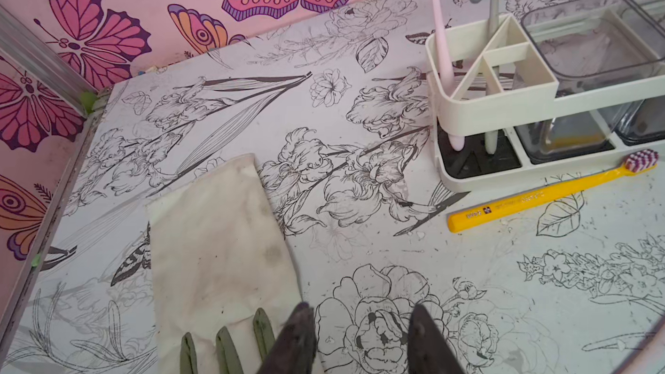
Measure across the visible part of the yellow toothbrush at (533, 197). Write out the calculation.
True span ≈ 18.0 cm
Edge pixels: (448, 226), (658, 156)
Span in pixels = √((658 - 448)² + (226 - 156)²) = 221 px
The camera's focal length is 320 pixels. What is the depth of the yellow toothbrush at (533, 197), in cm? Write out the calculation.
Depth = focal length · true span / span in pixels = 320 · 18.0 / 221 = 26.1 cm
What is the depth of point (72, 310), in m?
0.310
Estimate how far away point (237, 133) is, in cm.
40.2
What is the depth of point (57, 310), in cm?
31.4
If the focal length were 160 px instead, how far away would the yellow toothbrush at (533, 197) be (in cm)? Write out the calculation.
Depth = focal length · true span / span in pixels = 160 · 18.0 / 221 = 13.0 cm
